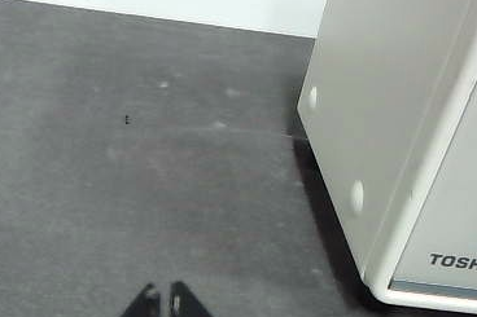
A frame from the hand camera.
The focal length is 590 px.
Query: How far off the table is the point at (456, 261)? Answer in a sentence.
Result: Its height is 2.0 inches.
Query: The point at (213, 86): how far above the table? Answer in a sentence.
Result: Its height is 0.0 inches.
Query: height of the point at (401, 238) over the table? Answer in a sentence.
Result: Its height is 2.4 inches.
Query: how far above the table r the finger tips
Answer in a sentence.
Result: I'd estimate 5.0 inches.
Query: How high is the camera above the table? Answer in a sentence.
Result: The camera is at 8.4 inches.
